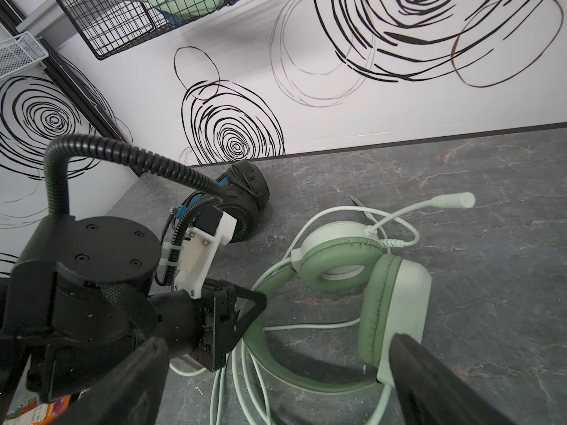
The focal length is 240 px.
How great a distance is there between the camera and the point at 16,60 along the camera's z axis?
546 mm

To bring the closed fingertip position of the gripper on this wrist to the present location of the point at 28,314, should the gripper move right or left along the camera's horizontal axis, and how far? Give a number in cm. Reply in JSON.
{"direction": "left", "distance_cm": 12.9}

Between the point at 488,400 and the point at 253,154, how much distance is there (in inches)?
24.21

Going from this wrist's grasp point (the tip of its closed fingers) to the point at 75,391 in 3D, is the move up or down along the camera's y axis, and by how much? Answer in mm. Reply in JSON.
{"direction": "down", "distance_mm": 54}

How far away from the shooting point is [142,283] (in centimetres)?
14.8

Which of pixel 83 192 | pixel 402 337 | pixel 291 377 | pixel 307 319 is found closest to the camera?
pixel 402 337

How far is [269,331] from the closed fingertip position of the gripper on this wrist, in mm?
248

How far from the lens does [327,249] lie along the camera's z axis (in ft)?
0.736

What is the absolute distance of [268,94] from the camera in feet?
1.776

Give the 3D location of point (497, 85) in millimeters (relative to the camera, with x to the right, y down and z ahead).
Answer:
(351, -196, 399)

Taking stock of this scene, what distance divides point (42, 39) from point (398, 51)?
0.867 meters

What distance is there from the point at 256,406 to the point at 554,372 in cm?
28.1

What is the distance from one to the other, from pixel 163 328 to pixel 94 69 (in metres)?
0.784

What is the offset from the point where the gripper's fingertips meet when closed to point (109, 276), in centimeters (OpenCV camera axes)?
(-9.6, -1.6, 3.8)

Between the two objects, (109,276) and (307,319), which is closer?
(109,276)

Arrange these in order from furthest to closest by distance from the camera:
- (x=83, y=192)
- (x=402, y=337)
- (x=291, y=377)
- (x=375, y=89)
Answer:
1. (x=83, y=192)
2. (x=375, y=89)
3. (x=291, y=377)
4. (x=402, y=337)

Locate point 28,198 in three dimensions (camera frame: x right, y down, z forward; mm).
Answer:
(-675, -36, 610)

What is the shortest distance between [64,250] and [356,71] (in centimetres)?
49.3

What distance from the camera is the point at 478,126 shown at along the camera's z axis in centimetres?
44.6

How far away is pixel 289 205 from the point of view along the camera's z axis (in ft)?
1.537

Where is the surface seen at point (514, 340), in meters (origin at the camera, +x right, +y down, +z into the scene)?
(0.225, 0.117, 0.238)

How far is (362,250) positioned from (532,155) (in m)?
0.350

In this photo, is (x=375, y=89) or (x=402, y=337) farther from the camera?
(x=375, y=89)

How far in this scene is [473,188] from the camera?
361mm

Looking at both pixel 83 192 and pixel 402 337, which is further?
pixel 83 192

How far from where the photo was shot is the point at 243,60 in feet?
1.659

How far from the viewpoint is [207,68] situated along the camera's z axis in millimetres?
546
